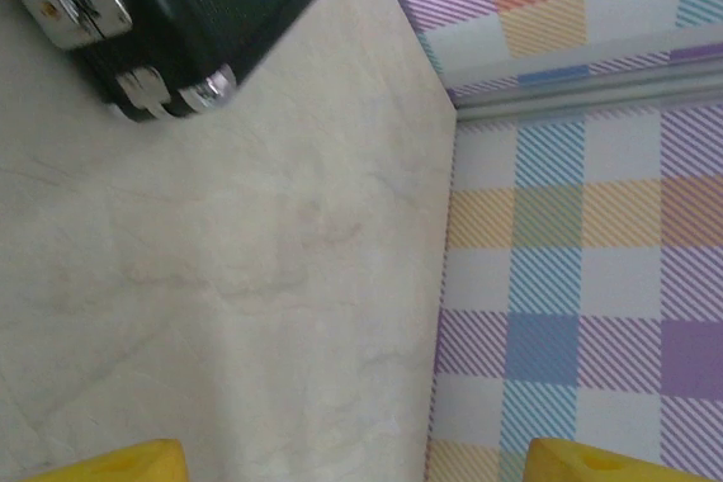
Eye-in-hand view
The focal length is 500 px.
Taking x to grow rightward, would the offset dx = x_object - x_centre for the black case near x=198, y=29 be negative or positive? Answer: negative
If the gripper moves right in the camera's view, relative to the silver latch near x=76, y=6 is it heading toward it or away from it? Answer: away from it
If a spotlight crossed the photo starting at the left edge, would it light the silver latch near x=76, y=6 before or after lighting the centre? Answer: before
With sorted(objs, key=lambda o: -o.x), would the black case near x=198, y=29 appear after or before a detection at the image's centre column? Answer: after
